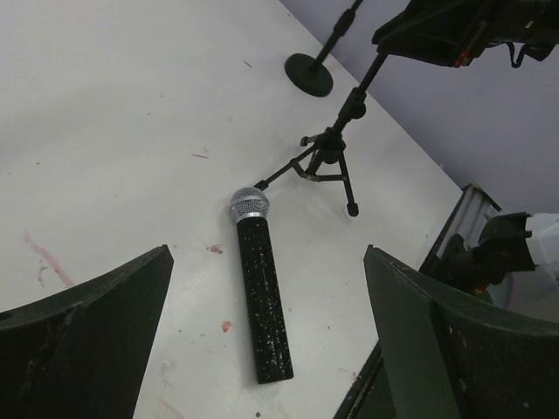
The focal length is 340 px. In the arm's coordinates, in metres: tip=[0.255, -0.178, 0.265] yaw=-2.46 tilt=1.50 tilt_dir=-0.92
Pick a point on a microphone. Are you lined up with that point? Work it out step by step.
Microphone: at (249, 209)
Where the gripper would land if lowered straight down: (166, 365)
Offset right in the image ~ 0.058 m
Offset up in the image ~ 0.177 m
Image right, in the arm's axes = (cos(yaw), sin(yaw)) = (cos(-2.46), sin(-2.46)) = (-0.777, -0.630)
Image up, in the arm's axes = (-sin(yaw), cos(yaw)) = (0.630, -0.777)
Move = offset right * image right + offset up * image up = 0.058 * (-0.777, -0.630) + 0.177 * (0.630, -0.777) = (0.066, -0.174) m
New position = tip + move = (0.255, -0.178) + (0.066, -0.174) = (0.321, -0.352) m
Length of the move = sqrt(0.066**2 + (-0.174)**2) = 0.186 m
Lined up (within 0.02 m)? 0.186 >= 0.02, so no
